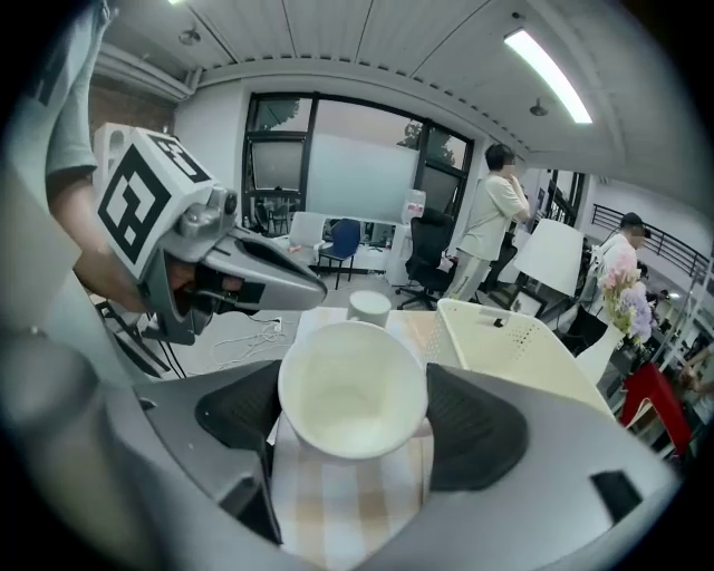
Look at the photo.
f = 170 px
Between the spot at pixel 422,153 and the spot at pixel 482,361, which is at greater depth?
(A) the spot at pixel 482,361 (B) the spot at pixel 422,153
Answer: B
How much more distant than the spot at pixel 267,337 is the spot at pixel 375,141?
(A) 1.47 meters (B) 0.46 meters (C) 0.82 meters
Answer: C
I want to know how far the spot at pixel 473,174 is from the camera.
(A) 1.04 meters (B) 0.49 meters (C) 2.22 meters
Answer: C
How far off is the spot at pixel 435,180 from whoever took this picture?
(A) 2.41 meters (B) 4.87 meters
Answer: A
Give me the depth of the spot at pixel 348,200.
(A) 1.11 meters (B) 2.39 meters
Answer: B
